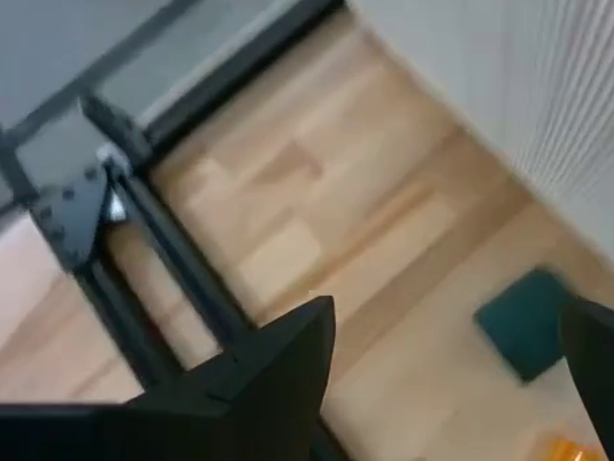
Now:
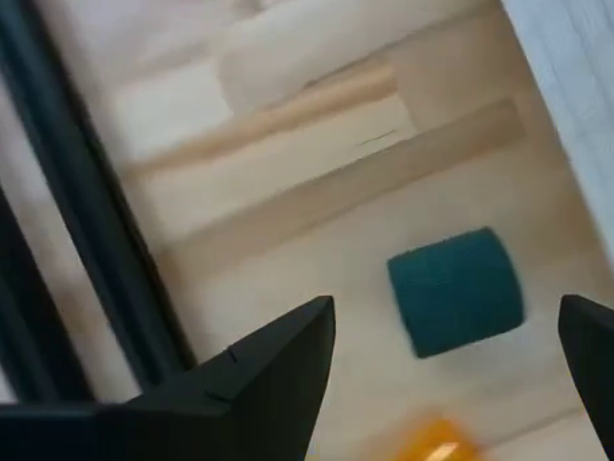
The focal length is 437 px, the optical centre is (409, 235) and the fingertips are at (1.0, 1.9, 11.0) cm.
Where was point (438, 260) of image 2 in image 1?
[511, 302]
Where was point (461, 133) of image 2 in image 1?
[492, 207]
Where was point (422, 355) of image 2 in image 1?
[526, 382]
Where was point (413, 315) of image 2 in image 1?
[506, 349]
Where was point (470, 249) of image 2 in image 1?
[531, 287]
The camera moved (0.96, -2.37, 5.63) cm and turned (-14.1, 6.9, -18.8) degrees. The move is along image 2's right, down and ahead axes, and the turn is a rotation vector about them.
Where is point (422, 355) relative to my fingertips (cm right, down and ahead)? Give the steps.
Same point in image 1: (526, 382)
Lens distortion: small
Corrected for the turn = (526, 382) rotated by (14.1, -6.9, 18.8) degrees = (434, 288)
Disparity in y = 288 - 355 = -67 px
Pixels from centre = 288 - 235 = 53 px
Depth = (focal length * move down - pixels from centre * move ahead) / disparity = (437 * (-2.37) - 53 * 5.63) / (-67) = (-1035.69 - 298.39) / (-67) = -1334.08 / (-67) = 19.9 cm
Right of the camera = (x - centre x) * depth / focal length = (422 - 409) * 19.9 / 437 = 0.6 cm
Down from the camera = (y - centre y) * depth / focal length = (355 - 235) * 19.9 / 437 = 5.5 cm
Offset = (right, down, depth) - fingertips = (0.6, 5.5, 19.9) - (1.0, 1.9, 11.0) = (-0.4, 3.6, 8.9) cm
Between the fingers? no
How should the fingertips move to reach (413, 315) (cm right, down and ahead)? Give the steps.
Same point in image 1: (506, 349)
Lens distortion: small
Corrected for the turn = (506, 349) rotated by (14.1, -6.9, 18.8) degrees = (428, 255)
Disparity in y = 255 - 315 = -60 px
Pixels from centre = 255 - 235 = 20 px
Depth = (focal length * move down - pixels from centre * move ahead) / disparity = (437 * (-2.37) - 20 * 5.63) / (-60) = (-1035.69 - 112.6) / (-60) = -1148.29 / (-60) = 19.1 cm
Right of the camera = (x - centre x) * depth / focal length = (413 - 409) * 19.1 / 437 = 0.2 cm
Down from the camera = (y - centre y) * depth / focal length = (315 - 235) * 19.1 / 437 = 3.5 cm
Offset = (right, down, depth) - fingertips = (0.2, 3.5, 19.1) - (1.0, 1.9, 11.0) = (-0.8, 1.6, 8.1) cm
Between the fingers? no
